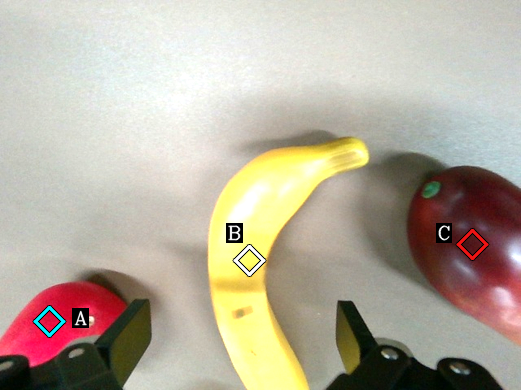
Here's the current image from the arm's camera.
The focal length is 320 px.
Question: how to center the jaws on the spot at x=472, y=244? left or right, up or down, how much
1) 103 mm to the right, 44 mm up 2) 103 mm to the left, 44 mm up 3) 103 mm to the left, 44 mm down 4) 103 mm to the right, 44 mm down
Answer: 1

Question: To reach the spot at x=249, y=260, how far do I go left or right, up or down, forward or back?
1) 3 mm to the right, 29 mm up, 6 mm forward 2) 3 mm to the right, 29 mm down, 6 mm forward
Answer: 1

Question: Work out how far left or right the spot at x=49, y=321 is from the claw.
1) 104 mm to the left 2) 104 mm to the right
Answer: 1

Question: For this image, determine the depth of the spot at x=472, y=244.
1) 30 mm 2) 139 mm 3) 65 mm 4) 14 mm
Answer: 2

